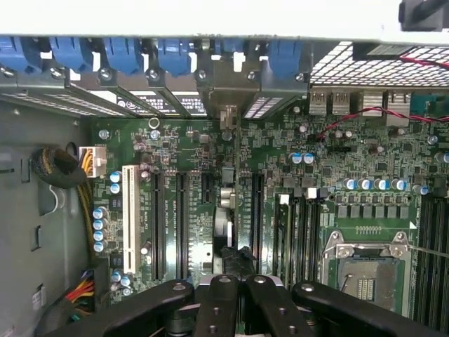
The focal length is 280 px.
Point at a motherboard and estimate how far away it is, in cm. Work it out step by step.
Location: (323, 206)
Edge pixels: (94, 197), (421, 213)
Span in the image = √((421 - 94)² + (213 - 197)²) = 327 px
Real span ≈ 27.4 cm
Depth = focal length · real span / span in the image = 280 · 27.4 / 327 = 23.5 cm
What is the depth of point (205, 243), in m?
0.231
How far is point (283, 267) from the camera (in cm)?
23.1
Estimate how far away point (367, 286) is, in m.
0.233
